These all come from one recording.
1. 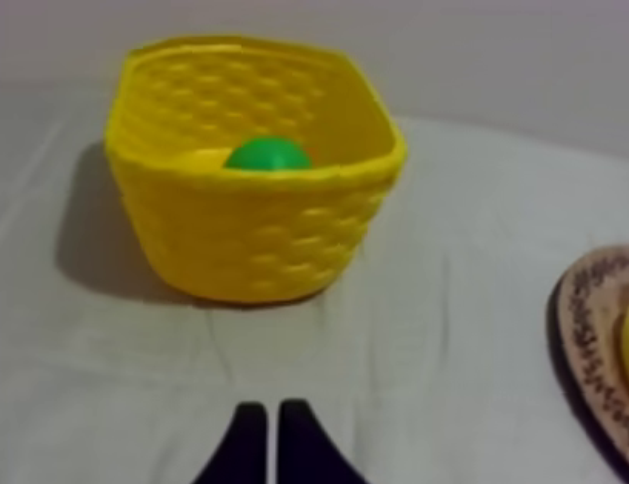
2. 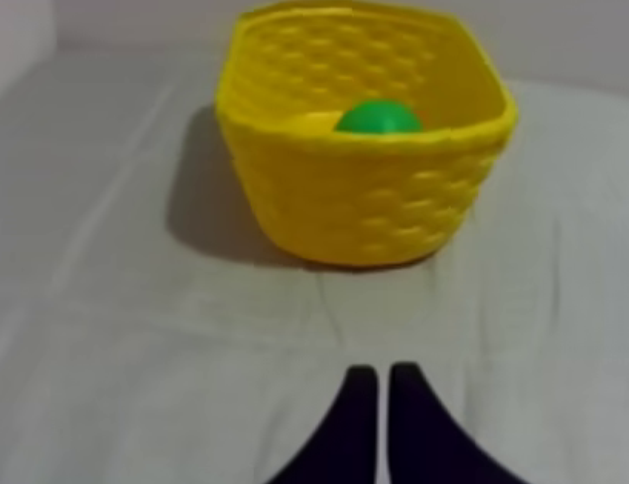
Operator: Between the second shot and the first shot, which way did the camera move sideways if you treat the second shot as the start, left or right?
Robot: right
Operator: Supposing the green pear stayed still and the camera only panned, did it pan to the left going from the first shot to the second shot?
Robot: yes
